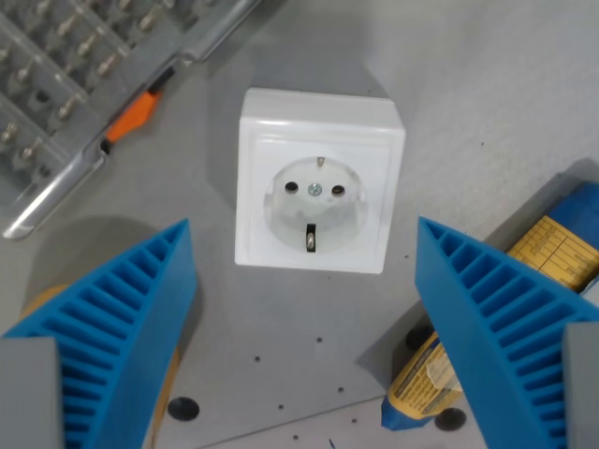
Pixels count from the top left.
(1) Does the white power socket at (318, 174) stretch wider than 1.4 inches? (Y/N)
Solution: Y
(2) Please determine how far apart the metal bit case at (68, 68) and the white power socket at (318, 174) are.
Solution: 4.2 inches
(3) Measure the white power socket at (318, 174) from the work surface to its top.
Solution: 2.0 inches
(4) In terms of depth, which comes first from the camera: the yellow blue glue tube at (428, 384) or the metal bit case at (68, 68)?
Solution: The metal bit case
